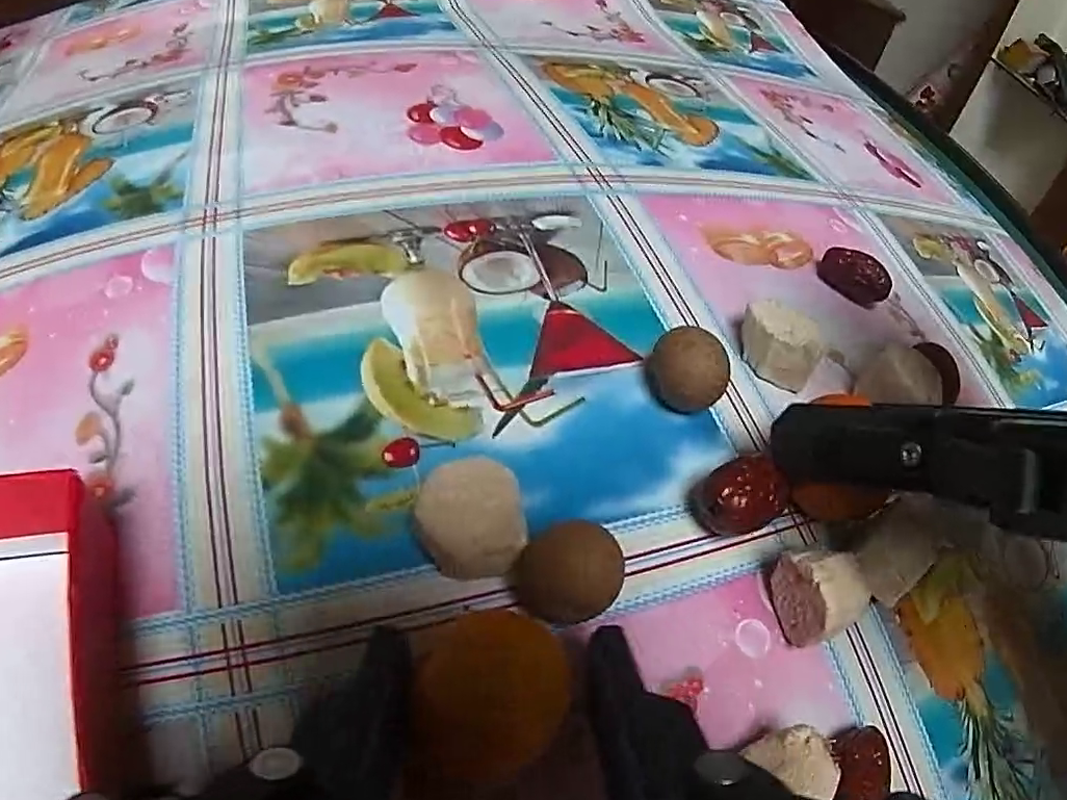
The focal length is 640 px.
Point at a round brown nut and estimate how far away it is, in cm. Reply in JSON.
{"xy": [567, 573], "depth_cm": 12.2}
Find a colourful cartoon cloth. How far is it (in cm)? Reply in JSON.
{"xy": [255, 244], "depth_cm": 18.2}
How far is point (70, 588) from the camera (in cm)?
9.5
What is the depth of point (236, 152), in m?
0.210
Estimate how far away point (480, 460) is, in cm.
13.7
